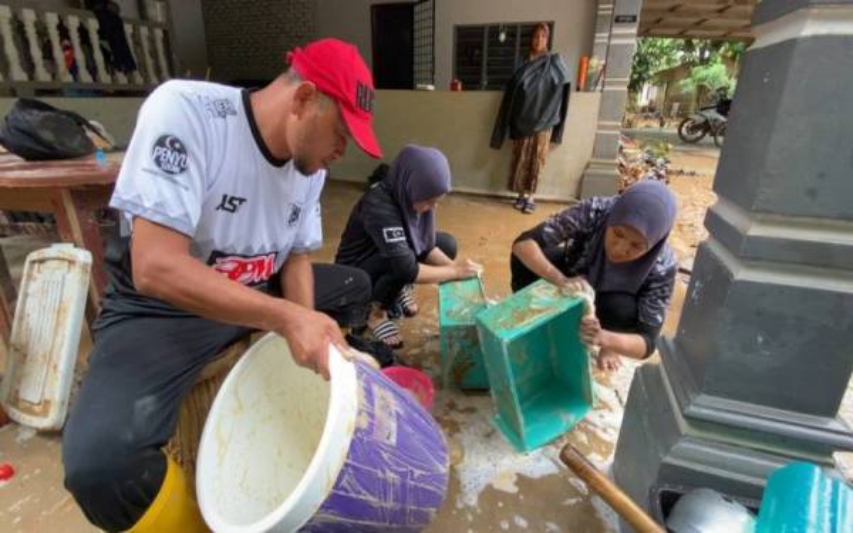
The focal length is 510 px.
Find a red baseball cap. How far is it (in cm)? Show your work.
Pixel: (341, 84)
Edges: (314, 41), (381, 155)
Span in the image = sqrt((381 - 314)^2 + (155 - 41)^2) = 132 px
True span: about 23.1 cm
Distance from the camera = focal length * true span / span in the image = 510 * 23.1 / 132 = 89.2 cm
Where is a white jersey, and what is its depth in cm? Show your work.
Pixel: (218, 181)
Edges: (141, 110), (306, 252)
Span in the image = sqrt((306 - 141)^2 + (252 - 110)^2) = 218 px
True span: about 42.3 cm
Distance from the camera = focal length * true span / span in the image = 510 * 42.3 / 218 = 99.0 cm
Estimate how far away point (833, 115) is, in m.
0.717
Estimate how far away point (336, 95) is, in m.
0.893
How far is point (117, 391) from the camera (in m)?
0.899
